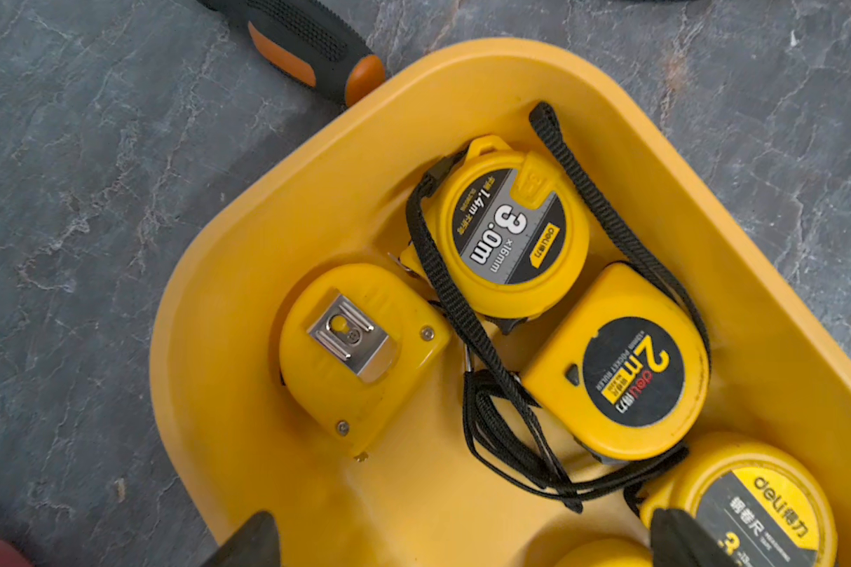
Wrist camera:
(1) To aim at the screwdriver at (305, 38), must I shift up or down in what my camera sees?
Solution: Up.
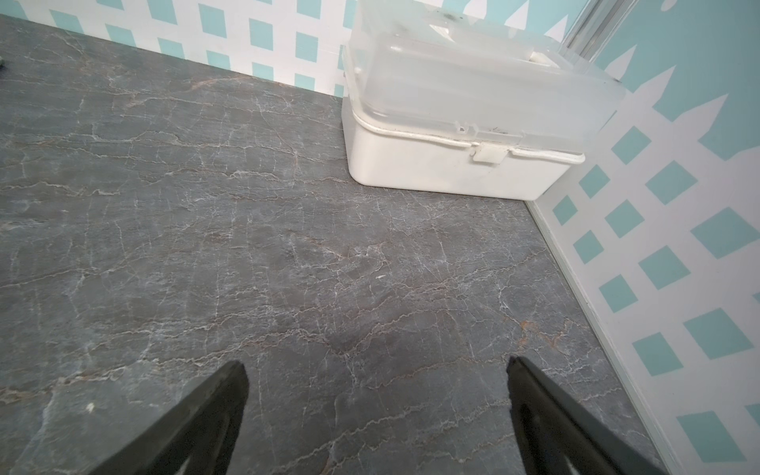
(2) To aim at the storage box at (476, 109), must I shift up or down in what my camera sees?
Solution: Up.
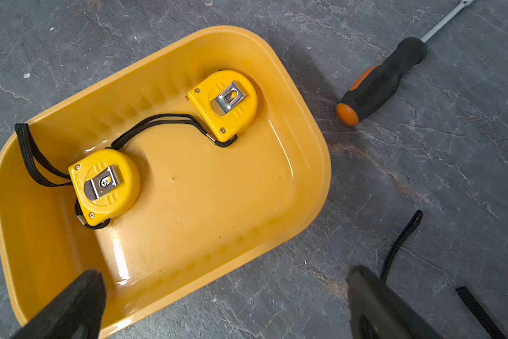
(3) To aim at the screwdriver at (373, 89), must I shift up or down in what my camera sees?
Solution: Up.
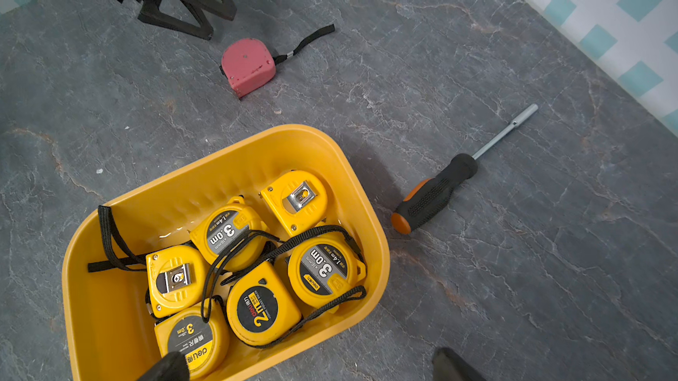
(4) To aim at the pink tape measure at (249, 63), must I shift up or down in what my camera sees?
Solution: Up.
